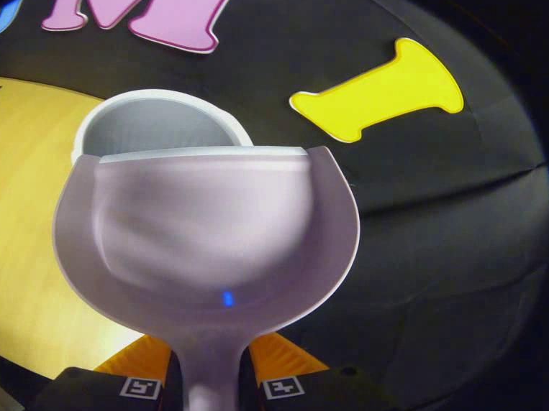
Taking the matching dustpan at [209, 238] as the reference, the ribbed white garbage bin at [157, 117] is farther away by 5in.
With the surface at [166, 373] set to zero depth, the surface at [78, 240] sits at 2in.
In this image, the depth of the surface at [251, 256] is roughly 7in.
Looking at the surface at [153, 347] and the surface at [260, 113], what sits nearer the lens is the surface at [153, 347].
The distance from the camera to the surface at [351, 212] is 6in.
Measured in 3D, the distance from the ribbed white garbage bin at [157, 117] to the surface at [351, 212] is 12in.
